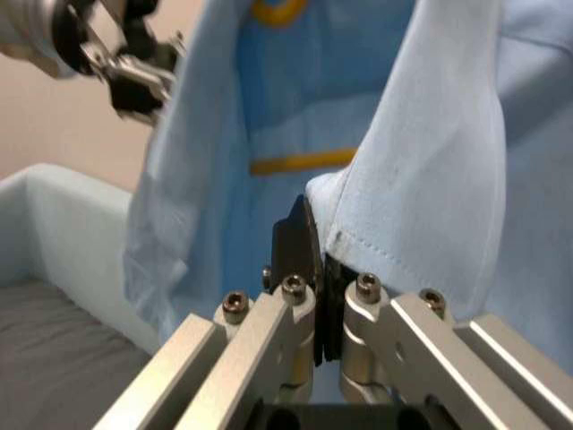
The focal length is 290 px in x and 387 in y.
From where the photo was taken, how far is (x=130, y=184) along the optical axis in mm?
997

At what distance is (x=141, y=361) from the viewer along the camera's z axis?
3.174 ft
